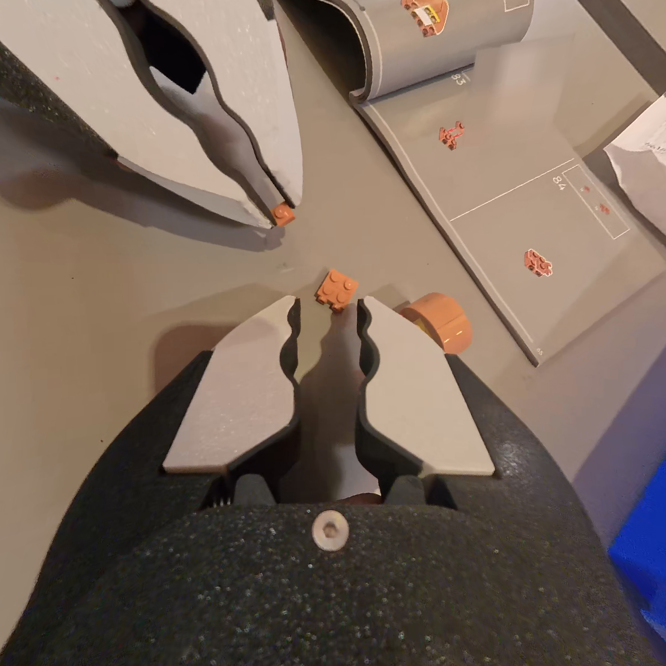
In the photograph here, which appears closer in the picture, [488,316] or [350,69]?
[488,316]

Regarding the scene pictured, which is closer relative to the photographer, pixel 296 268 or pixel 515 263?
pixel 296 268

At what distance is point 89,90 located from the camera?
0.083 metres

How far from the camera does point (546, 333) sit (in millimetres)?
170

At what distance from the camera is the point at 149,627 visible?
0.041 m

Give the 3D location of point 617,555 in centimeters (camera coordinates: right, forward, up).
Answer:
(13.2, 14.6, -10.3)

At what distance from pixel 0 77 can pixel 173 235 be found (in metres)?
0.075

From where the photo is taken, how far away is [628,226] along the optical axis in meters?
0.199

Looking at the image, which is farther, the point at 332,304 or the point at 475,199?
the point at 475,199

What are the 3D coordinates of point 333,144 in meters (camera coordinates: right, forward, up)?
(0.000, 0.178, 0.114)

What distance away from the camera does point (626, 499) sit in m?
0.159

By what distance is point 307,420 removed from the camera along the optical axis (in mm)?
142

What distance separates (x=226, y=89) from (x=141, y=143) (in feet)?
0.105

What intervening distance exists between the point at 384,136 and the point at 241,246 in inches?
4.29

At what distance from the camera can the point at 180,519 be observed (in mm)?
51

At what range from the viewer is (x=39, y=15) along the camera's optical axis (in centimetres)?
7.3

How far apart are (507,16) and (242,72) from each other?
0.647ft

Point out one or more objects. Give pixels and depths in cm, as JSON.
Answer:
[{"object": "orange rounded block", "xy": [437, 326], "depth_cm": 12.9}, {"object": "grey instruction booklet", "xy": [515, 204], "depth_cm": 18.7}]
